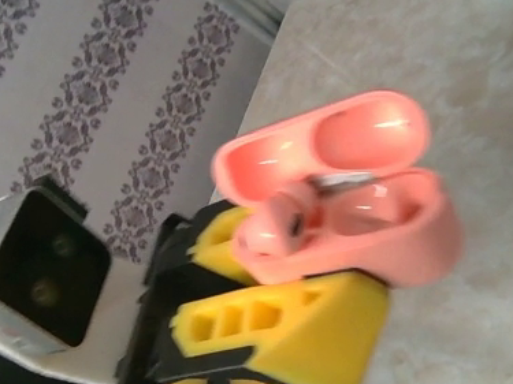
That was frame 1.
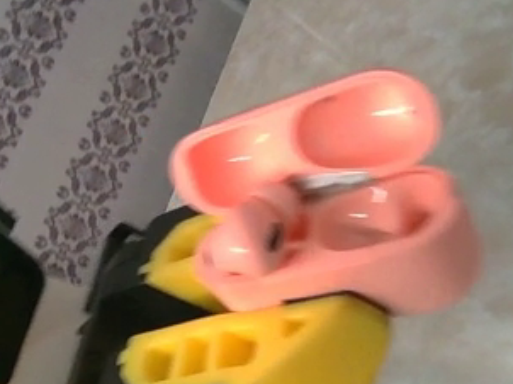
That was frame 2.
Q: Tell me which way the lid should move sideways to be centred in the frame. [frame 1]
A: left
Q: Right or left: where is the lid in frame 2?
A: right
